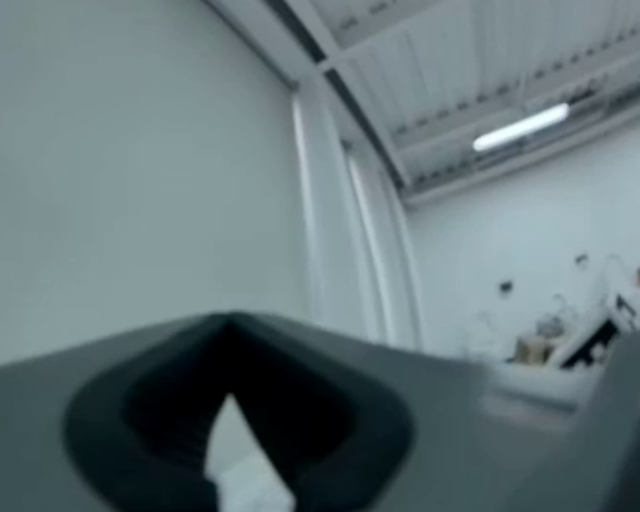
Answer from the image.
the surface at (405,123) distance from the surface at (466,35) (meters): 1.1
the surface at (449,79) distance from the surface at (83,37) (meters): 2.8
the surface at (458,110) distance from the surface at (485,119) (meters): 0.3
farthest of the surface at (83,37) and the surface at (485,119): surface at (485,119)
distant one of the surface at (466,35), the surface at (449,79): surface at (449,79)
